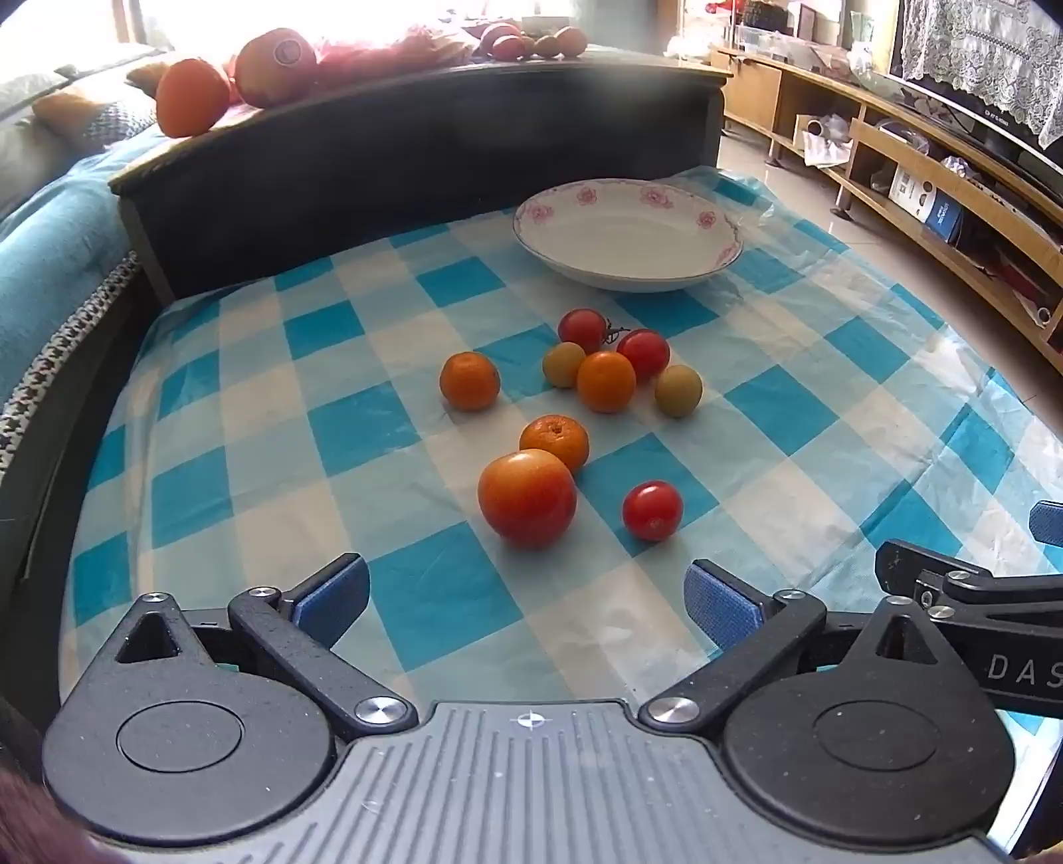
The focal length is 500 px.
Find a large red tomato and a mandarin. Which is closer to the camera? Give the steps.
Large red tomato: at (525, 490), depth ≈ 19.1 cm
Mandarin: at (606, 373), depth ≈ 24.7 cm
Comparison: 19.1 < 24.7
Closer to the camera: large red tomato
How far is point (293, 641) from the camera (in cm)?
7.5
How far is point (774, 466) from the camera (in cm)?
23.8
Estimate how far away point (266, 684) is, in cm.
6.1
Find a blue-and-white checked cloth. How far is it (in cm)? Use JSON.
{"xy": [282, 427], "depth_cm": 26.0}
